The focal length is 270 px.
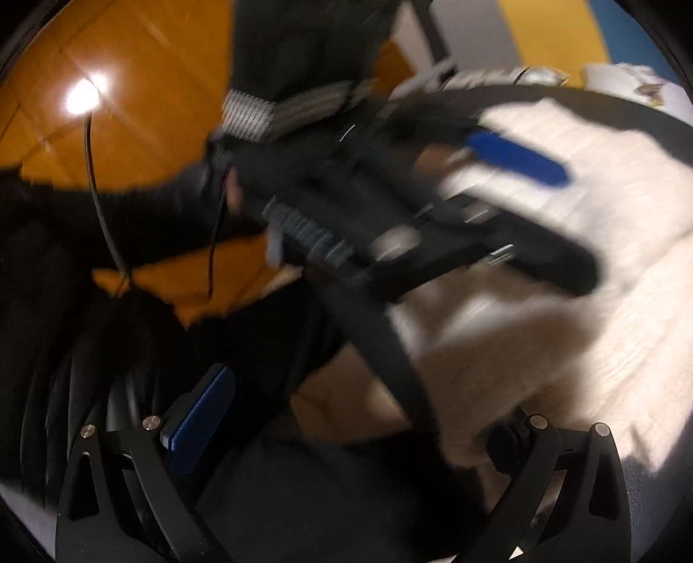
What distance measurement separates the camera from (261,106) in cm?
6.9

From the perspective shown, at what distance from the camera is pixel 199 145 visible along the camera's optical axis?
0.984m

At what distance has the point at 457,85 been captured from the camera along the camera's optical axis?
0.709 m

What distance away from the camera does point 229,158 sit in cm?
9.4

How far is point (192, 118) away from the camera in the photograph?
90.4 cm

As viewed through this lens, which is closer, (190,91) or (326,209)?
(326,209)

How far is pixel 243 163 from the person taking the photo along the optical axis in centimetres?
9.3

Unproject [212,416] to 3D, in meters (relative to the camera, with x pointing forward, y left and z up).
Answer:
(0.085, 0.049, -0.048)

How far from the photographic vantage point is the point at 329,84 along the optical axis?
0.083 m

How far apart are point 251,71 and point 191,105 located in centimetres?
131.9

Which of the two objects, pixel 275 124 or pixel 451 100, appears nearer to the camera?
pixel 275 124

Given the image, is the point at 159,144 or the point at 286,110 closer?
the point at 286,110

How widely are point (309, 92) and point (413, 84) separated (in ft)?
3.671

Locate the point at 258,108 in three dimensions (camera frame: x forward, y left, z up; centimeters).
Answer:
(7.0, 2.7, 6.0)

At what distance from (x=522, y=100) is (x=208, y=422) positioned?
565 mm

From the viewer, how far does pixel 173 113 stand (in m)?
0.841

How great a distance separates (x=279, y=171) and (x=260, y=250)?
1318mm
